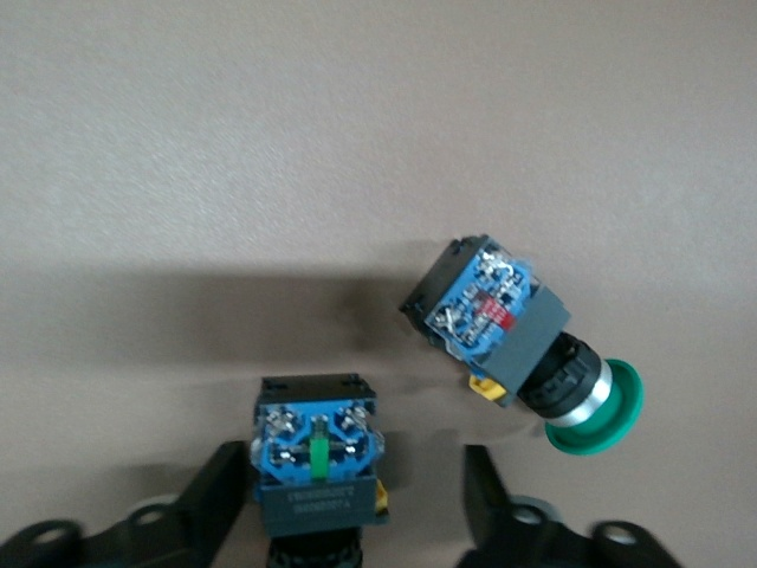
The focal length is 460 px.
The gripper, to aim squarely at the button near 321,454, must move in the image up.
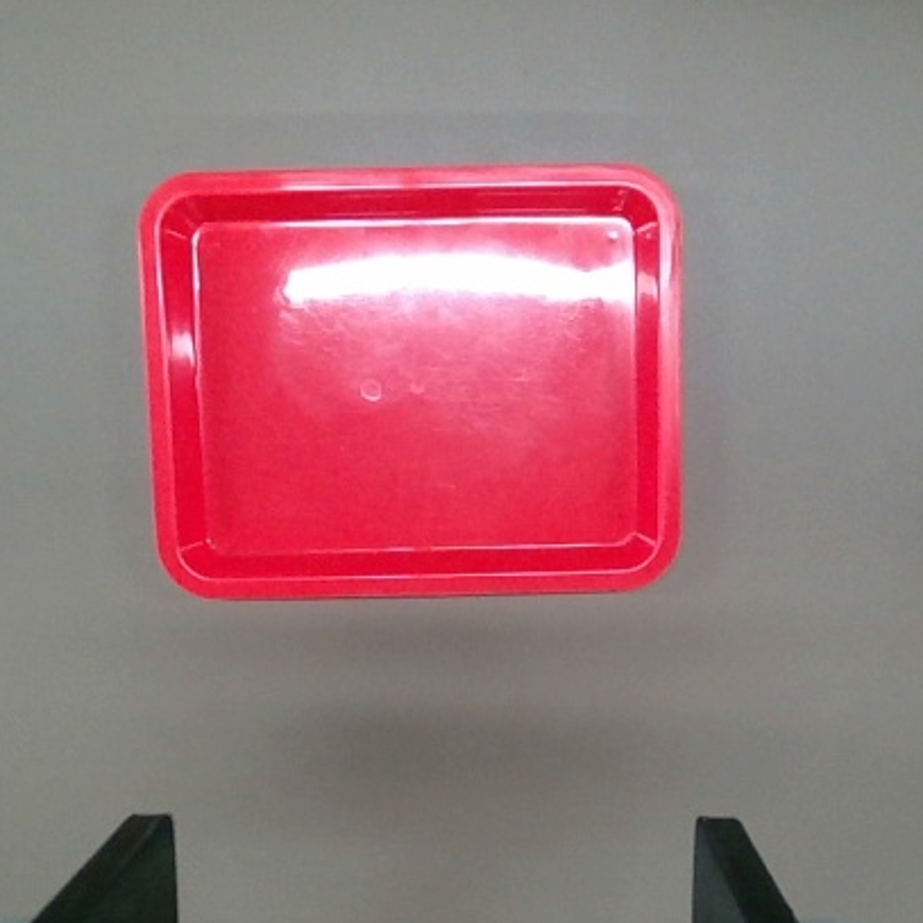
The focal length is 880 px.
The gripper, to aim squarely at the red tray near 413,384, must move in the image up.
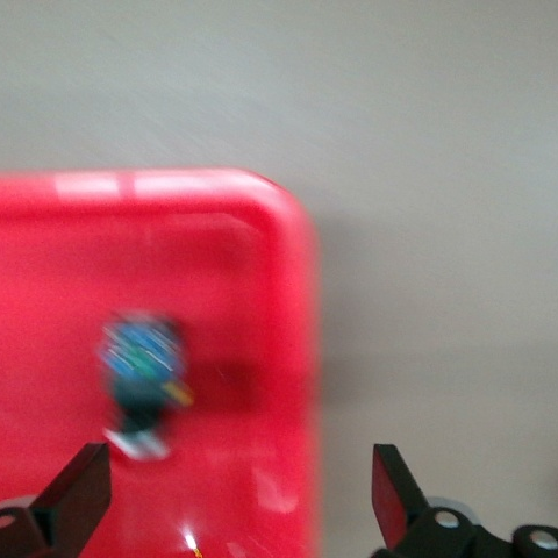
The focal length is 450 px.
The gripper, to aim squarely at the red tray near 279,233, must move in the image up.
